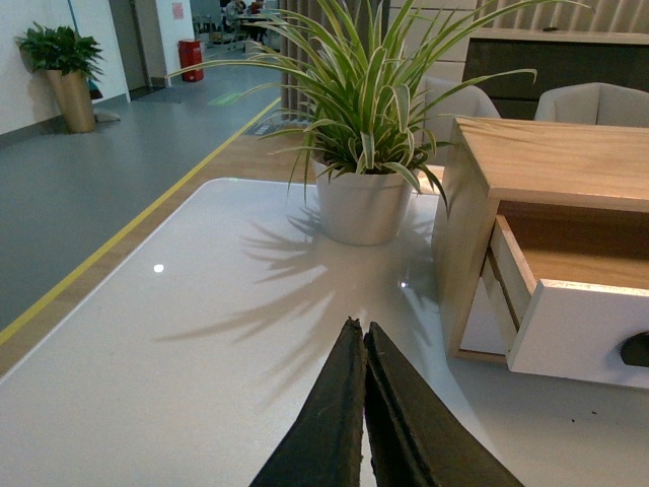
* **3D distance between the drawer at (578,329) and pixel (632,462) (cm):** 20.7
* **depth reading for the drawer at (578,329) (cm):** 26.1
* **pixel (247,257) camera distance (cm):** 63.6
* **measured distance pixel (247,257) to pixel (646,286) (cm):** 49.4
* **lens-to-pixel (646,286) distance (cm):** 36.2
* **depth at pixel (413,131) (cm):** 60.7
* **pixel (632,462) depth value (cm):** 36.3
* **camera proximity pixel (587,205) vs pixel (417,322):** pixel (587,205)
